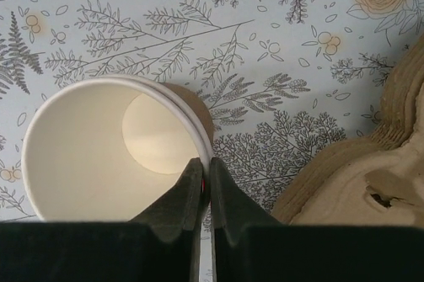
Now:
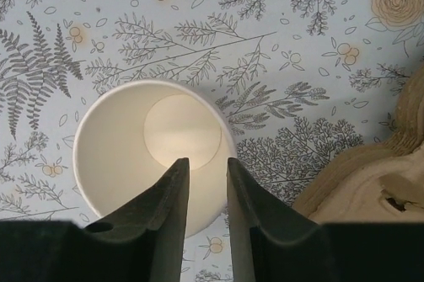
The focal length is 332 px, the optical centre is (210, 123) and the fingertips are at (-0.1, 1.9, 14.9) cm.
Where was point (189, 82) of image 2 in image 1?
[160, 75]
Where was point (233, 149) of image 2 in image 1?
[209, 147]
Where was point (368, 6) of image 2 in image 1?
out of view
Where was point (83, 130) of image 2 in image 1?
[33, 130]
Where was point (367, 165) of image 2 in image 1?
[354, 161]
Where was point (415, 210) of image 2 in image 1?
[402, 206]
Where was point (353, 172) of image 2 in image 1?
[339, 168]
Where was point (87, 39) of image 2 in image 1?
[46, 28]
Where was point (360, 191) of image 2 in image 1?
[347, 189]
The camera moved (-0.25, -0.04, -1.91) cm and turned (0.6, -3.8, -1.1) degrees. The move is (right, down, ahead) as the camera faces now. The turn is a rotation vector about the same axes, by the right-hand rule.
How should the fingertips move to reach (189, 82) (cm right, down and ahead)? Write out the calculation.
Match in image 1: (160, 75)
Lens distortion: small
With the camera's turn undone = (160, 75) rotated by (-0.6, 3.8, 1.1) degrees = (183, 78)
Parallax in x = 183 - 189 = -6 px, too small to triangulate
Depth by eye ≈ 26.9 cm
Right of the camera = (x - centre x) * depth / focal length = (189 - 210) * 26.9 / 332 = -1.7 cm
Down from the camera = (y - centre y) * depth / focal length = (82 - 123) * 26.9 / 332 = -3.3 cm
Offset = (right, down, depth) - fingertips = (-1.7, -3.3, 26.9) - (-0.1, 1.9, 14.9) = (-1.6, -5.2, 12.0) cm
Would closing now pinch that exact spot? no
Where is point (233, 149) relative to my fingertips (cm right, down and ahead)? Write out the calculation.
Match in image 1: (209, 147)
Lens distortion: small
With the camera's turn undone = (209, 147) rotated by (-0.6, 3.8, 1.1) degrees = (231, 151)
Parallax in x = 231 - 233 = -2 px, too small to triangulate
Depth by eye ≈ 16.1 cm
Right of the camera = (x - centre x) * depth / focal length = (233 - 210) * 16.1 / 332 = 1.1 cm
Down from the camera = (y - centre y) * depth / focal length = (149 - 123) * 16.1 / 332 = 1.3 cm
Offset = (right, down, depth) - fingertips = (1.1, 1.3, 16.1) - (-0.1, 1.9, 14.9) = (1.2, -0.6, 1.2) cm
Would closing now pinch that exact spot? maybe
